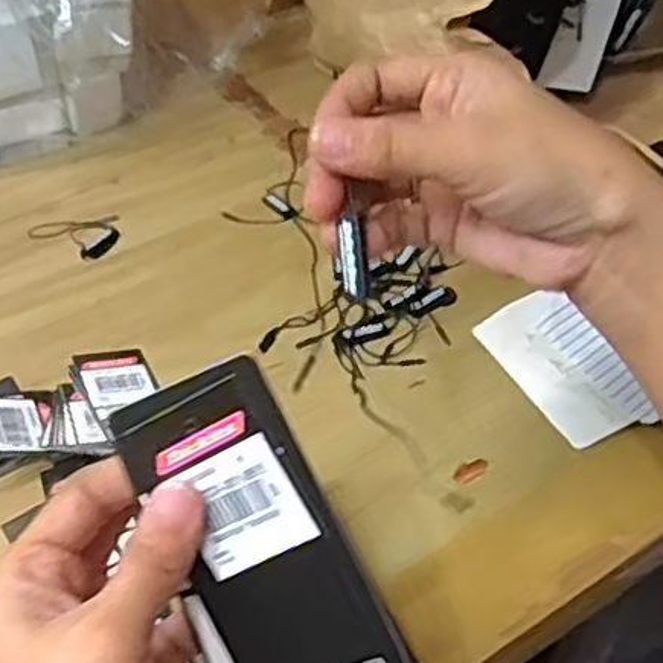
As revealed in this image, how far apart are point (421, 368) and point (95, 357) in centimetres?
17.6

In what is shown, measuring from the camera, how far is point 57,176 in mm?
668

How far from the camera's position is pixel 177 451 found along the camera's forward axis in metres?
0.254

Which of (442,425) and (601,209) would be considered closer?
(601,209)

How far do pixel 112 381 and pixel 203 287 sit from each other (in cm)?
9.8

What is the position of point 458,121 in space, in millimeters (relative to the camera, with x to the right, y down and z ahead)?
(38, -63, 275)

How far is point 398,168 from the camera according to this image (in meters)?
0.281

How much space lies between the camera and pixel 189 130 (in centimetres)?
69.3

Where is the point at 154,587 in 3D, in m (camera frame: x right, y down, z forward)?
(-0.046, 0.067, 0.240)

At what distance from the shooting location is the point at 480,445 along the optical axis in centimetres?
44.3

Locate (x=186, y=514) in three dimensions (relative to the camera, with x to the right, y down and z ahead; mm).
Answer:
(-40, 50, 251)

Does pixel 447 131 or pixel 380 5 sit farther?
pixel 380 5

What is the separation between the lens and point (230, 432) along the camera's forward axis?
25.0 centimetres

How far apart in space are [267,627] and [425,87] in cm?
17.7

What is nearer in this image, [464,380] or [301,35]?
[464,380]

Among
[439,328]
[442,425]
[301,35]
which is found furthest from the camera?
[301,35]

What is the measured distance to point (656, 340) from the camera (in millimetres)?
286

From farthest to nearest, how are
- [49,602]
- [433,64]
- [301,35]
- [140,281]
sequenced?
[301,35] → [140,281] → [433,64] → [49,602]

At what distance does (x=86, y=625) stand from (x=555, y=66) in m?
0.547

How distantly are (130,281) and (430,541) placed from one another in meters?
0.269

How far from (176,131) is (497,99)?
45.6 centimetres

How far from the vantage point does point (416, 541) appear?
39.5 centimetres

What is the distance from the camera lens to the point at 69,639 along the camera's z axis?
0.225m
